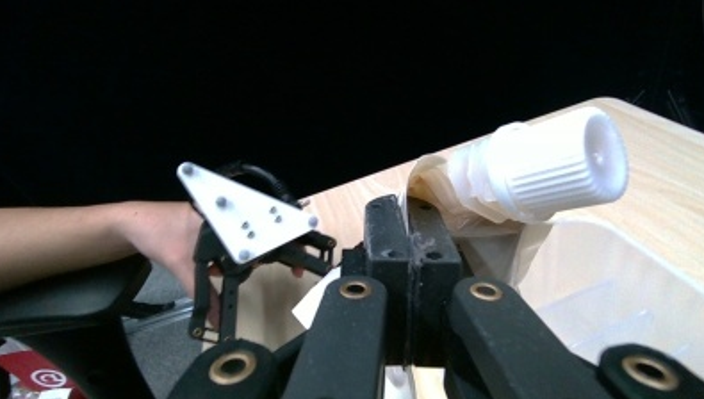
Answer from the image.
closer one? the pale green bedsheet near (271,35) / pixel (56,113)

The camera can't see the pale green bedsheet from here.

closer one? pixel (198,307) / pixel (141,280)

pixel (198,307)

What distance is pixel (644,186) from the camera at?

15.8 inches

Along the viewing direction, how far away is the tub near (606,278)?

10.2 inches

